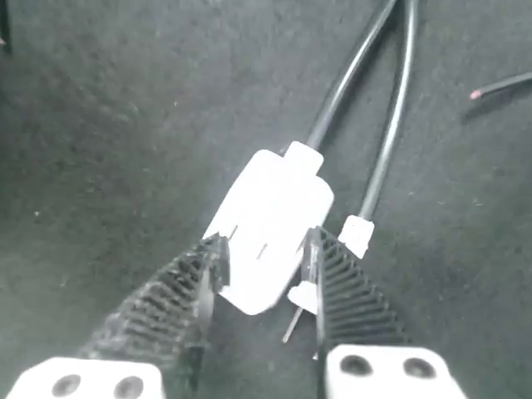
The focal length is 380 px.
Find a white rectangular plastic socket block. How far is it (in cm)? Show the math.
Location: (278, 199)
Endpoints: (225, 297), (309, 147)
Apparent size = √((309 - 225)² + (297 - 147)²) = 172 px
True size ≈ 5.7 cm
Distance = focal length × true size / apparent size = 380 × 5.7 / 172 = 12.6 cm
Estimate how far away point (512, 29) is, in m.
0.136
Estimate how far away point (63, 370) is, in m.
0.073
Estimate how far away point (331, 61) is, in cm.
13.9
